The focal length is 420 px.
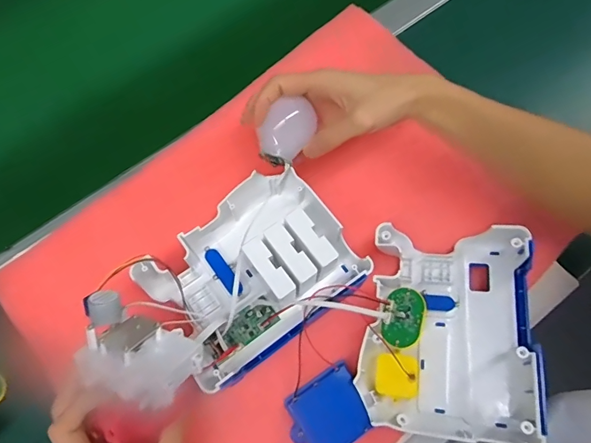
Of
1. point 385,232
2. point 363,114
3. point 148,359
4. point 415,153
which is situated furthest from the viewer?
point 415,153

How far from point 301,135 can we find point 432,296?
19.9cm

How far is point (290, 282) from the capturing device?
35.6 cm

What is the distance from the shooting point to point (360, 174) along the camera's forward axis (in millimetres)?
475

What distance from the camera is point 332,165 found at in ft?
1.568

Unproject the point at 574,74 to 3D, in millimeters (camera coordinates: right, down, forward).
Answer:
(674, -357, 1030)

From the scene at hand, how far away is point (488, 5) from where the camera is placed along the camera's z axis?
3.461ft

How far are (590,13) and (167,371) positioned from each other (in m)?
1.087

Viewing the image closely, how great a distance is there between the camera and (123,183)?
442 mm

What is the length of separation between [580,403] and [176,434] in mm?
323

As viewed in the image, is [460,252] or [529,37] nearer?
[460,252]

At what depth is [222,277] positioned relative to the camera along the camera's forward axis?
15.60 inches

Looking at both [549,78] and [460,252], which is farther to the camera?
[549,78]

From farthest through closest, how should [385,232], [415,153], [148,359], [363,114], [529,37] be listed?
1. [529,37]
2. [415,153]
3. [385,232]
4. [363,114]
5. [148,359]

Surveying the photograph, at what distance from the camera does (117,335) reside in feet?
1.064

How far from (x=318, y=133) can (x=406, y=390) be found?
245mm

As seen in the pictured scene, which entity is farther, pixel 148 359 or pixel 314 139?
pixel 314 139

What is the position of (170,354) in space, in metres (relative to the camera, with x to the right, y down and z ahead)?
(-0.100, 0.106, 0.329)

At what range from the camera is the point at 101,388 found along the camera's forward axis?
31.0 cm

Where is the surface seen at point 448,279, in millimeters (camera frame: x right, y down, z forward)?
(146, 56, 402)

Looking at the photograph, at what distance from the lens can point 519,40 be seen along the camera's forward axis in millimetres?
1071

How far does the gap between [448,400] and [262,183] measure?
10.49 inches

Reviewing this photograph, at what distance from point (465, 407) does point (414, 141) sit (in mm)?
265
